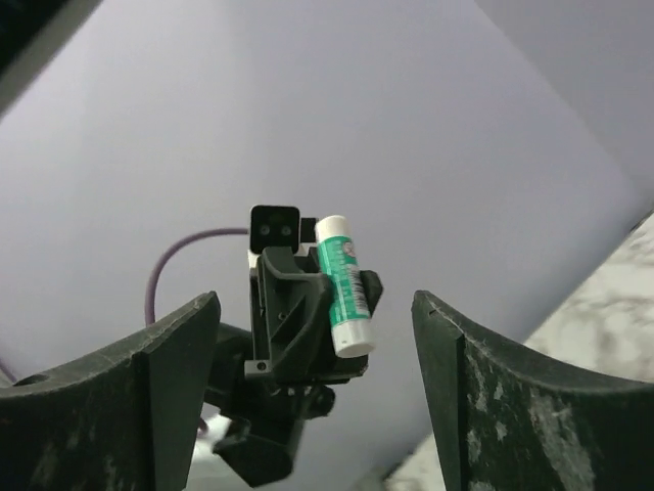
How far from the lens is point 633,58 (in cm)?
70.0

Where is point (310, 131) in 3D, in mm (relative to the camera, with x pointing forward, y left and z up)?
(683, 34, 199)

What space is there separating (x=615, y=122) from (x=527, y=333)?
420 mm

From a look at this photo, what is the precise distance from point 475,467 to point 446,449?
0.024 m

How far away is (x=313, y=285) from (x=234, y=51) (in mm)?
580

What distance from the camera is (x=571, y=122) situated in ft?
2.379

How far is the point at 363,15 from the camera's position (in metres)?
0.660

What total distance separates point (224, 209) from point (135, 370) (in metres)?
0.626

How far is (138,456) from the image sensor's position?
0.087 meters

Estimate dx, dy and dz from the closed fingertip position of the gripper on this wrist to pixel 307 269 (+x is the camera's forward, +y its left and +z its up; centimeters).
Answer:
(14.1, 1.1, 0.4)

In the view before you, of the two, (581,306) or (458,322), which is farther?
(581,306)

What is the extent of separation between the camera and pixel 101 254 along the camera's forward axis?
68.2 cm

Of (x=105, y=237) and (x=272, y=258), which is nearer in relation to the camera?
(x=272, y=258)

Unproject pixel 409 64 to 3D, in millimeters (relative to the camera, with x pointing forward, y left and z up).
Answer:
(681, -135, 313)

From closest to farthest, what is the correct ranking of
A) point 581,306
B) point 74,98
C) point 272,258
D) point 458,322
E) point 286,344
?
point 458,322 < point 286,344 < point 272,258 < point 74,98 < point 581,306

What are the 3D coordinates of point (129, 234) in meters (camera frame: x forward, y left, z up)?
(0.681, 0.343, 0.023)

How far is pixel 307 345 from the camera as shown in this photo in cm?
21.7

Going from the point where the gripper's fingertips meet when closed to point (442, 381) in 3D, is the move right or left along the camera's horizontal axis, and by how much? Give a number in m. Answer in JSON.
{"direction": "right", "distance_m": 0.036}

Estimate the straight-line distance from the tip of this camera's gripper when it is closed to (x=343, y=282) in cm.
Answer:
4.9

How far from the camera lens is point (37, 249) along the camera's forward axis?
671mm

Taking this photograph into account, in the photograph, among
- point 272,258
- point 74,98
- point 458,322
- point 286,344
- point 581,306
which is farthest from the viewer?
point 581,306

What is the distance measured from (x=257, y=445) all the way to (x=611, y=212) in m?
0.774

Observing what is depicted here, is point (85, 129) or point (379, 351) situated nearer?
point (85, 129)

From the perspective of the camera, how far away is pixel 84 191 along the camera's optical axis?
2.177 feet

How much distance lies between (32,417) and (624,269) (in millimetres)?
821

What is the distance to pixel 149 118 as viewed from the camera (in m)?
0.655

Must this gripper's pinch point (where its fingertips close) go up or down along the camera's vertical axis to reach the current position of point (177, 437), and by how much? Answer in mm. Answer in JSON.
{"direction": "down", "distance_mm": 32}
